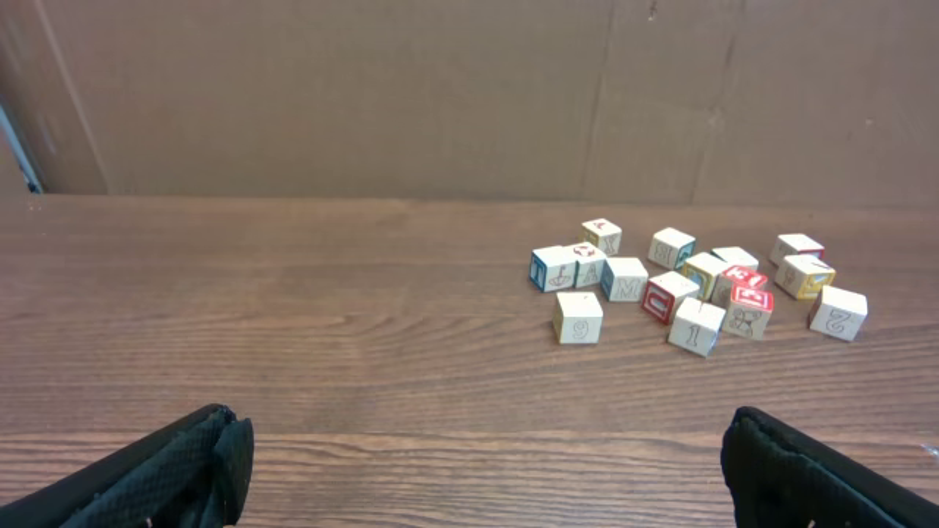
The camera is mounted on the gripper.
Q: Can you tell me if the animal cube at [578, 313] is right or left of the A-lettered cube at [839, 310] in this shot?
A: Left
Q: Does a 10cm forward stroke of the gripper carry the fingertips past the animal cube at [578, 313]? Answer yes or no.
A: No
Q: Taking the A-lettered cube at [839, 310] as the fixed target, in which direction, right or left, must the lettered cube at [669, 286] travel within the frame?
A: Right
